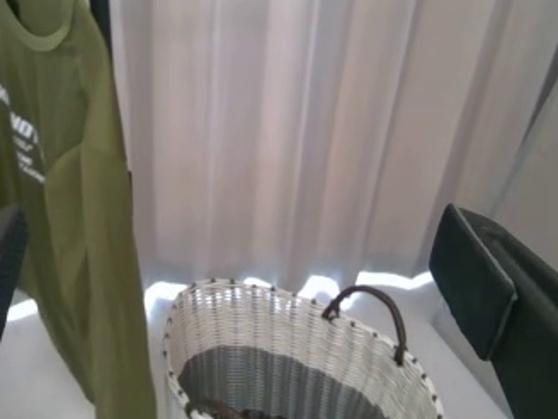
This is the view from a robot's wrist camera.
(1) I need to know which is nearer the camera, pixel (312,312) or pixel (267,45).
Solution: Pixel (312,312)
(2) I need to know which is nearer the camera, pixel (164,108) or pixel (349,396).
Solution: Pixel (349,396)
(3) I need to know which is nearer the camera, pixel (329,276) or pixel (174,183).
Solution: Pixel (174,183)
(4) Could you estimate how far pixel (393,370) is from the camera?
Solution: About 0.89 m
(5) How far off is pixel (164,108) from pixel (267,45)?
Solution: About 0.28 m
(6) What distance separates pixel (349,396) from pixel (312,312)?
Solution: About 0.16 m
